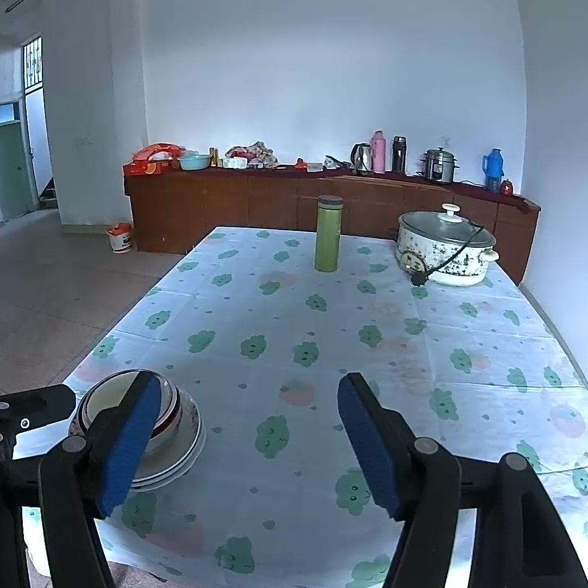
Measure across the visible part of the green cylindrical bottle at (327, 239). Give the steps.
Real span: about 19.3 cm
Opposite edges: (326, 272), (330, 195)
Span in pixels = sqrt((330 - 326)^2 + (272 - 195)^2) = 77 px
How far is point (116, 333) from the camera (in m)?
0.62
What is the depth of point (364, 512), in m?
0.30
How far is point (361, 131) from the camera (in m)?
2.45
